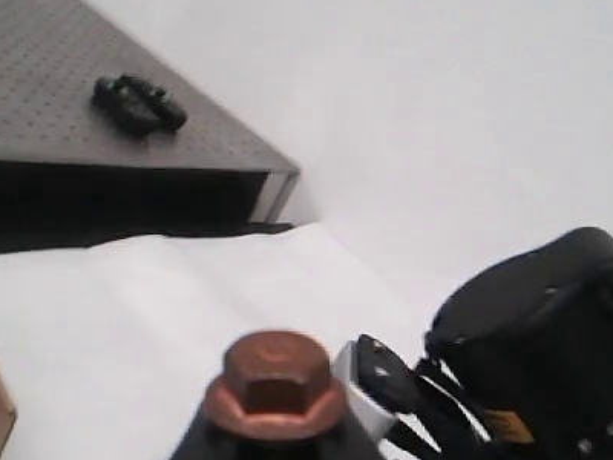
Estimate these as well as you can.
Query: Which sits further from the lens, the spot at pixel 9,183 or the spot at pixel 377,230?
Result: Of the two, the spot at pixel 377,230 and the spot at pixel 9,183, the farther is the spot at pixel 377,230.
Query: From where the camera sits, does the copper bolt at 272,390 lie nearer than the spot at pixel 17,230?
Result: Yes
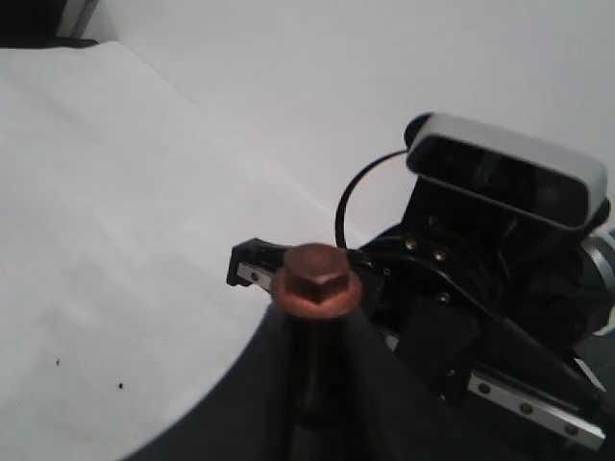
Query: Which sits further from the lens, the spot at pixel 527,92 or the copper-coloured bolt at 316,280?
Result: Of the two, the copper-coloured bolt at 316,280 and the spot at pixel 527,92, the farther is the spot at pixel 527,92.
Query: From where the camera sits, does the spot at pixel 72,411 lie nearer than the spot at pixel 119,263?
Result: Yes
